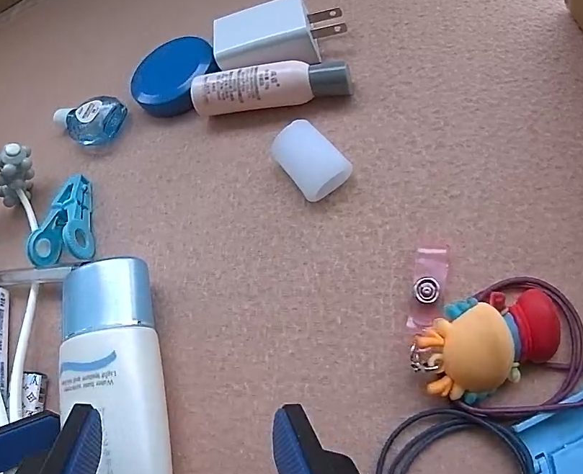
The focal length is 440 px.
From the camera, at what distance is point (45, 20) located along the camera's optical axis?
331 mm

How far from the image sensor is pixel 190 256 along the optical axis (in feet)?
0.59

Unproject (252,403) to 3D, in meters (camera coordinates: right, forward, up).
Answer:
(-0.012, 0.148, -0.058)

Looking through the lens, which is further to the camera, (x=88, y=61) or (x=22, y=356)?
(x=88, y=61)

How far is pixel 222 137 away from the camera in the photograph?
200mm

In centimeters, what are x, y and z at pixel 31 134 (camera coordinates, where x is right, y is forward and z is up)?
(-17.0, 25.7, 7.5)

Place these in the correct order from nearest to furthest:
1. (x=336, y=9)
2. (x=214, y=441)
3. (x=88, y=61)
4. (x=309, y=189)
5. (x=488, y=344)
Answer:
(x=488, y=344) → (x=214, y=441) → (x=309, y=189) → (x=336, y=9) → (x=88, y=61)

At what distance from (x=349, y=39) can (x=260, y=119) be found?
0.203ft

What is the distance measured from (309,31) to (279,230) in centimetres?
9.3

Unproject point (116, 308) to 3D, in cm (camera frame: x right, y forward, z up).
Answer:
(-6.3, 15.1, -2.6)

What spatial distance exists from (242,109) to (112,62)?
12.4cm

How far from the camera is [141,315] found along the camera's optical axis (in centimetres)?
15.4

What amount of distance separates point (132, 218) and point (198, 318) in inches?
2.49

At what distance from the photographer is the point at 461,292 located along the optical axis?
143mm

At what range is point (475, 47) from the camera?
0.18 metres

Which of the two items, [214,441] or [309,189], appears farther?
[309,189]

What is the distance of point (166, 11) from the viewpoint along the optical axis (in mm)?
260

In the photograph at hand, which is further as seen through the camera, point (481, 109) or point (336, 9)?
point (336, 9)

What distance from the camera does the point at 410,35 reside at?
0.632 feet

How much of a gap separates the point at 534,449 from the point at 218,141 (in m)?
0.18

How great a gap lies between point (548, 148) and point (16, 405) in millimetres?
251

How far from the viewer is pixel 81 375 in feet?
0.46

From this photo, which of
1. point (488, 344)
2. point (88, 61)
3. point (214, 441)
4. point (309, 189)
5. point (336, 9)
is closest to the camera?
point (488, 344)
